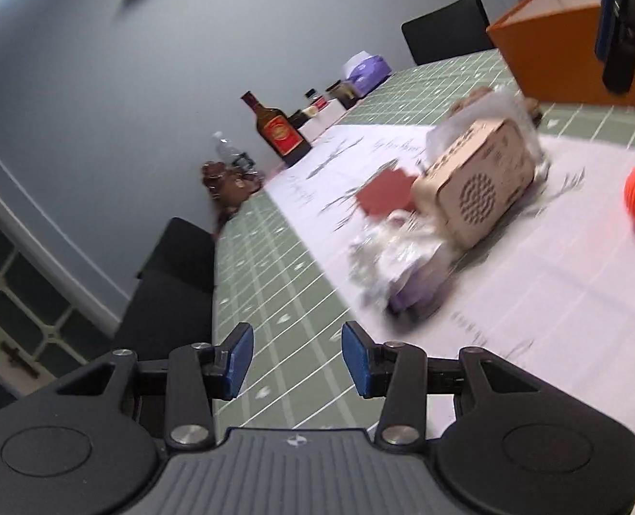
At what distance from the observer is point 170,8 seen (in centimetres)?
91.0

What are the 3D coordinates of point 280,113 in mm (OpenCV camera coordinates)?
(-104, -416, 977)

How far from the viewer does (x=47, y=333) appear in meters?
1.29

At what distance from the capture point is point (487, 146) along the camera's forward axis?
0.882 ft

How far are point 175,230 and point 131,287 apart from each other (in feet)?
1.47

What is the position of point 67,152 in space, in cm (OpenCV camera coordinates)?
(-86.5, -36.2, 98.9)

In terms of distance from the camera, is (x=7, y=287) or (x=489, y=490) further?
(x=7, y=287)

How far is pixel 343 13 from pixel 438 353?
122.1 cm

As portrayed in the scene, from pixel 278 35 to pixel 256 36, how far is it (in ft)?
0.25

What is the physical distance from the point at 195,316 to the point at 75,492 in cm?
57.7

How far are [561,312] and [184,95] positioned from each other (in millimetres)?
1168

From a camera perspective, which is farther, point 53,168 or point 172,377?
point 53,168

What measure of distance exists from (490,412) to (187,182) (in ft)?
3.92

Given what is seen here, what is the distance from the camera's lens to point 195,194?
1.15 meters

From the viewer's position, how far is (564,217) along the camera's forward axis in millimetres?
238

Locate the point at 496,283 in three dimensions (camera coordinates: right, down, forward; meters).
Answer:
(0.137, 0.021, 0.251)

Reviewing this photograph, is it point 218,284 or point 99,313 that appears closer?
point 218,284

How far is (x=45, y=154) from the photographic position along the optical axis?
3.175ft

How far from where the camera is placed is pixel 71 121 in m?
0.96

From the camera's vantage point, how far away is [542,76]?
1.053ft

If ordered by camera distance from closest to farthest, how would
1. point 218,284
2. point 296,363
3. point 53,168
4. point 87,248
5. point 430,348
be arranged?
point 430,348 < point 296,363 < point 218,284 < point 53,168 < point 87,248

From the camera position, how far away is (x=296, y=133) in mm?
997

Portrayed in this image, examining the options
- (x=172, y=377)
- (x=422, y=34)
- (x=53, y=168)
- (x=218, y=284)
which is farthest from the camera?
(x=53, y=168)
